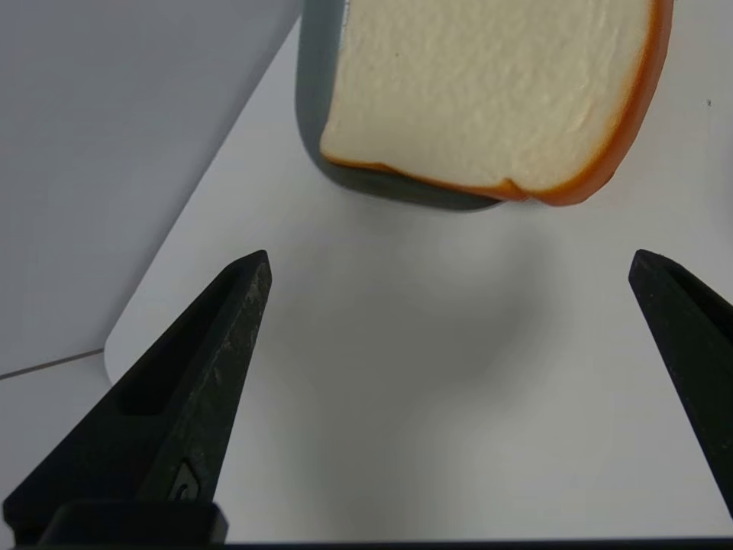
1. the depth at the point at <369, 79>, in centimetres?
Looks like 23.0 cm.
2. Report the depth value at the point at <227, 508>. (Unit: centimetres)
It's about 38.4 cm away.
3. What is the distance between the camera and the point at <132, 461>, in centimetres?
It's roughly 6.8 cm from the lens.
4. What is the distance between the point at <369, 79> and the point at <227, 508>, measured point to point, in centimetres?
The distance is about 32.8 cm.
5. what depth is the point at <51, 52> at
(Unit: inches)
Maybe 9.7 in.
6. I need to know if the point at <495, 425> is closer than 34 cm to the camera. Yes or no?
Yes
